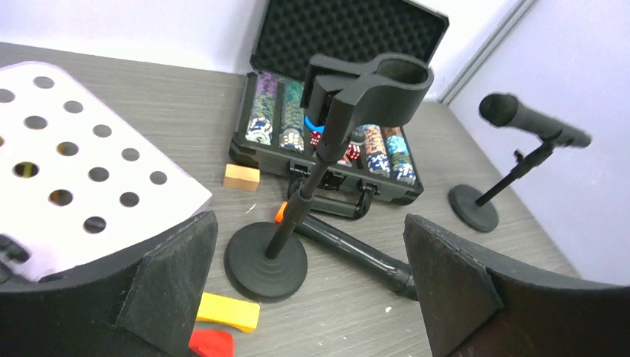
can u tell if the black microphone is left or right of gripper Answer: right
does the tool need to go right to center on the small tan block
Reply YES or NO. Answer: NO
How far must I push the gripper forward so the fingertips line up with the black microphone, in inches? Roughly is fine. Leave out the unit. Answer: 11
How far forward until the jaws are level with the small tan block, in inches? Roughly is fine. Leave out the unit. Answer: 9
